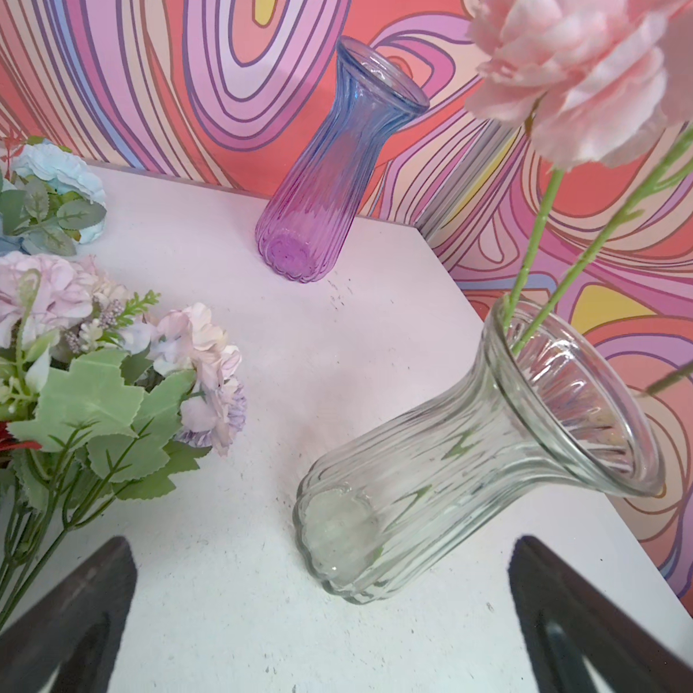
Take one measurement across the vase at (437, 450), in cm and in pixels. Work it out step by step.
Actual size ~ 21.7 cm
Endpoints: (295, 505), (620, 380)
Size in the image = sqrt((620 - 295)**2 + (505 - 380)**2) = 348 px
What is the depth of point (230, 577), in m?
0.26
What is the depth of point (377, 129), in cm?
36.2
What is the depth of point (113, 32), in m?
0.38
